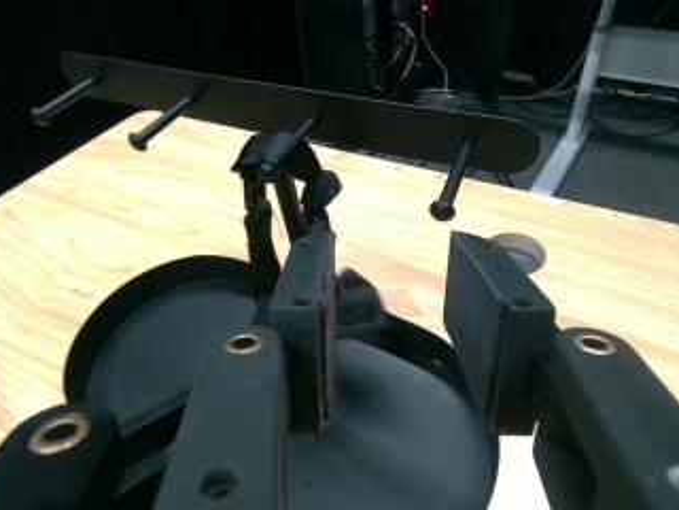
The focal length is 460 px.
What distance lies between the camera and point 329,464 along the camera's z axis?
0.885ft

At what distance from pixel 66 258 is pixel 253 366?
0.452 metres

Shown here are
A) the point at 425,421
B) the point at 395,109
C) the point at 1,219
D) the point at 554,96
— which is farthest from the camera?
the point at 554,96

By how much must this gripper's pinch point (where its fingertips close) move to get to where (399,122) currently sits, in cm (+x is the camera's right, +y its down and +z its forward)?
(1.2, -5.9, 7.0)

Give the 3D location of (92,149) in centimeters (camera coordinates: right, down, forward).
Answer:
(-31.3, -13.3, 59.1)

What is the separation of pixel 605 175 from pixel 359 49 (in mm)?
879

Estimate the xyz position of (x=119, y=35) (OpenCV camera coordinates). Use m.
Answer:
(-0.602, -0.603, 1.276)

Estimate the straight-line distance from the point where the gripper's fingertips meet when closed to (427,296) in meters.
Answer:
0.249

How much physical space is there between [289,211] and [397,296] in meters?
0.141

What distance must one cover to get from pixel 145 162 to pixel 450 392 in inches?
17.50

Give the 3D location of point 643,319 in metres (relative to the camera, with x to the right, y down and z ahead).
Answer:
(0.212, 0.045, 0.313)

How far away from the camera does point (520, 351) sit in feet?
0.242

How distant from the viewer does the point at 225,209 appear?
1.530 feet

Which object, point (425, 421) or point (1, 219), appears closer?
point (425, 421)

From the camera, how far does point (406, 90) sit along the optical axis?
5.833ft

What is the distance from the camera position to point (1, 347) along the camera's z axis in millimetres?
374

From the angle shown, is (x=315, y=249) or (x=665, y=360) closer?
(x=315, y=249)

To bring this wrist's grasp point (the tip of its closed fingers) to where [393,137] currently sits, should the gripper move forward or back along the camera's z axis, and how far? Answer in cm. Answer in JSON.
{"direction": "forward", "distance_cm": 7.6}

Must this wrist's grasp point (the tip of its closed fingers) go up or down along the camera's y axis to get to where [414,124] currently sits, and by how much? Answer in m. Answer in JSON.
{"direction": "up", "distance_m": 0.058}

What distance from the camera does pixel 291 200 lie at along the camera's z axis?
0.245 m

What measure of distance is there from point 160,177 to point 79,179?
102 millimetres

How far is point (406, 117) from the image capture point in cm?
17.9

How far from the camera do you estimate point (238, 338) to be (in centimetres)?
7.0

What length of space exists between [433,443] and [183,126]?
0.506m

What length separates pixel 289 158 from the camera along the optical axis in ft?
0.600

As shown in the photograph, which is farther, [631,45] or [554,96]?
[554,96]

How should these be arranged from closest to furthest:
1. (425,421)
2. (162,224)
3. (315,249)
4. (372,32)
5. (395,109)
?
(315,249) → (395,109) → (425,421) → (162,224) → (372,32)
